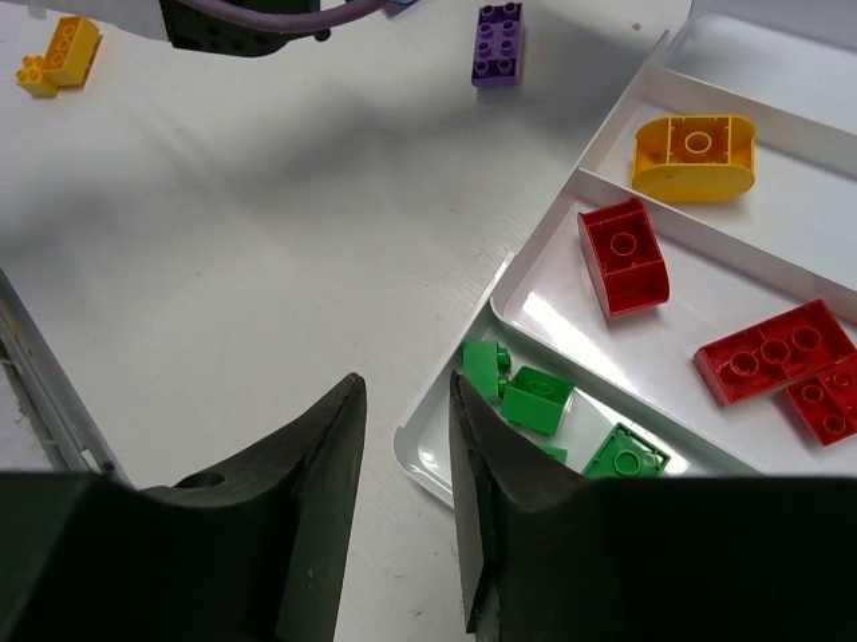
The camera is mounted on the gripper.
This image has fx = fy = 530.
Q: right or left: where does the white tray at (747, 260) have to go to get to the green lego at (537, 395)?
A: left
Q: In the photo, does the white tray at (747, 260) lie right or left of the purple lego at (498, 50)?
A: right
